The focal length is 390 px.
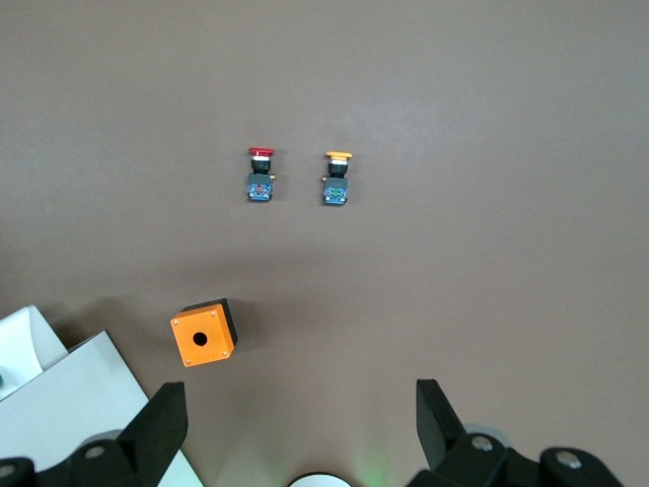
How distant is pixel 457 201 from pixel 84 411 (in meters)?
0.618

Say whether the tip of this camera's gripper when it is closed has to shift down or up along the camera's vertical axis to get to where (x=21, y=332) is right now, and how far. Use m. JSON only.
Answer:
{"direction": "down", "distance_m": 0.057}

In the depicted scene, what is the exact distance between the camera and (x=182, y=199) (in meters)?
0.614

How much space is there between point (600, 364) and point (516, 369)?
14.5cm

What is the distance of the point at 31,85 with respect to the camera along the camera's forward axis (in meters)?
0.583

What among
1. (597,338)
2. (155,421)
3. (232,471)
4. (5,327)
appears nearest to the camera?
(155,421)

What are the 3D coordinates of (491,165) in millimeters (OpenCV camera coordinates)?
(255, -123, 607)

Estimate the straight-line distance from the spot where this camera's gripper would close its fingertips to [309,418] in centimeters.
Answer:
57.2

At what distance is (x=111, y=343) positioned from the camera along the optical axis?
2.114 ft

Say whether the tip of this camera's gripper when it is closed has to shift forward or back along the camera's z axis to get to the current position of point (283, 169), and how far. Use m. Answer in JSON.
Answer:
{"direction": "forward", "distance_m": 0.443}

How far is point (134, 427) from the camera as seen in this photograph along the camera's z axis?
116 mm

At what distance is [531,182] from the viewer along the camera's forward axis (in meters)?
0.612

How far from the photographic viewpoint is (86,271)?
63.3 centimetres

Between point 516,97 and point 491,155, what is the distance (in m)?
0.092

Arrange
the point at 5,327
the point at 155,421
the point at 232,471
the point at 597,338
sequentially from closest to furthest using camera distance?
1. the point at 155,421
2. the point at 5,327
3. the point at 597,338
4. the point at 232,471

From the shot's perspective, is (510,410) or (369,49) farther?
(510,410)

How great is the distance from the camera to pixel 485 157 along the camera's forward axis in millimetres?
605

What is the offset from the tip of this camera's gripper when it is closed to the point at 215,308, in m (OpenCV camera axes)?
(-0.157, 0.036, 0.425)

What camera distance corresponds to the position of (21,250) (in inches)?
24.65

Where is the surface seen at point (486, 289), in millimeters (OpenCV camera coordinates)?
(261, 73, 642)

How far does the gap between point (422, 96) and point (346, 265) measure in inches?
11.15

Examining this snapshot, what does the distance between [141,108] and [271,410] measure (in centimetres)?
53.5

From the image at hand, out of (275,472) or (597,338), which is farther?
(275,472)

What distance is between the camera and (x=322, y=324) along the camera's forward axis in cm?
65.1

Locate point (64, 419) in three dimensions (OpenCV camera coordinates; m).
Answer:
(-0.332, 0.221, 0.492)

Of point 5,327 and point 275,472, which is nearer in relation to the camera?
point 5,327

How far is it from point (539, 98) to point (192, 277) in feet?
1.998
